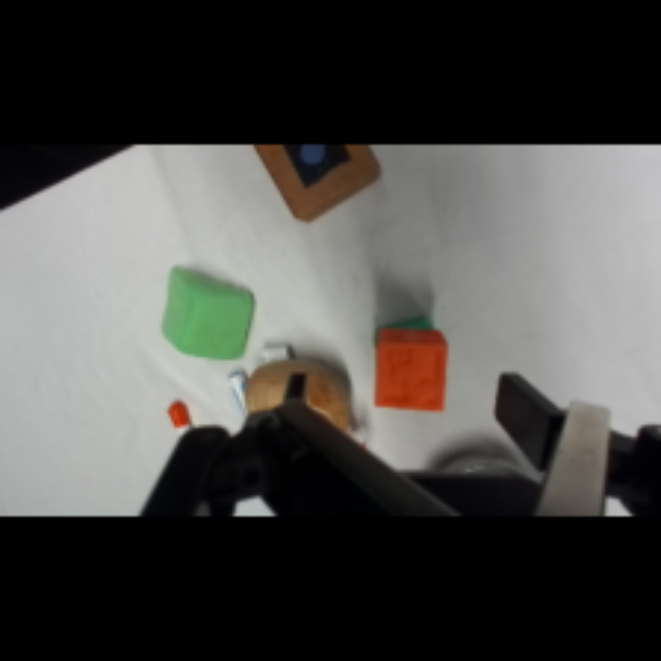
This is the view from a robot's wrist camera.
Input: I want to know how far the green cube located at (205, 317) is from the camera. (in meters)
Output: It's roughly 0.360 meters from the lens.
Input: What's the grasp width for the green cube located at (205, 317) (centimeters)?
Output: The green cube located at (205, 317): about 8.9 centimeters.
